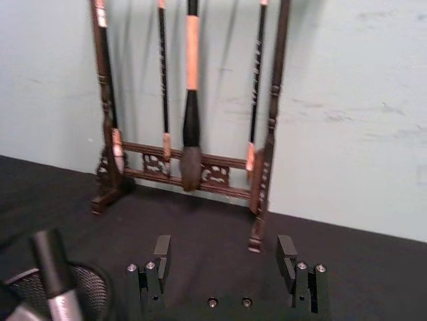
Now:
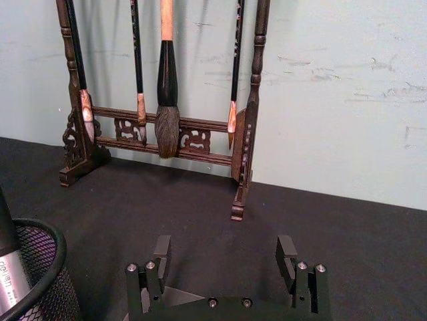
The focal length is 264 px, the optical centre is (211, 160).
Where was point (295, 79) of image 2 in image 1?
[309, 119]
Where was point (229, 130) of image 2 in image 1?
[248, 168]
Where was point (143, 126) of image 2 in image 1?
[168, 162]
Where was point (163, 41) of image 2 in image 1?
[188, 90]
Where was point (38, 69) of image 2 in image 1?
[74, 104]
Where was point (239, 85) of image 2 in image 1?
[257, 124]
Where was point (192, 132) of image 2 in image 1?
[213, 168]
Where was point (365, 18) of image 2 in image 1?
[374, 67]
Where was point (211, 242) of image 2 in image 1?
[230, 274]
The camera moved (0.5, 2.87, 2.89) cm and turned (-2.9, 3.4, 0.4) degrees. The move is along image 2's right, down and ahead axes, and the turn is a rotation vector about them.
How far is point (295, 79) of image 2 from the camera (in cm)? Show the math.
Same point in image 1: (309, 119)
Lens distortion: small
Without the rotation = (309, 119) rotated by (2.9, -3.4, -0.4) degrees = (292, 106)
Parallax in y = 106 - 79 = 27 px
Pixels from centre = 106 - 160 = -54 px
Depth = (focal length * move down - pixels from centre * move ahead) / parallax = (264 * 2.87 - (-54) * 2.89) / 27 = (757.68 - (-156.06)) / 27 = 913.74 / 27 = 33.8 cm
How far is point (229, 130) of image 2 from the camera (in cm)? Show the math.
Same point in image 1: (248, 168)
Lens distortion: small
Without the rotation = (248, 168) rotated by (2.9, -3.4, -0.4) degrees = (232, 154)
Parallax in y = 154 - 130 = 24 px
Pixels from centre = 154 - 160 = -6 px
Depth = (focal length * move down - pixels from centre * move ahead) / parallax = (264 * 2.87 - (-6) * 2.89) / 24 = (757.68 - (-17.34)) / 24 = 775.02 / 24 = 32.3 cm
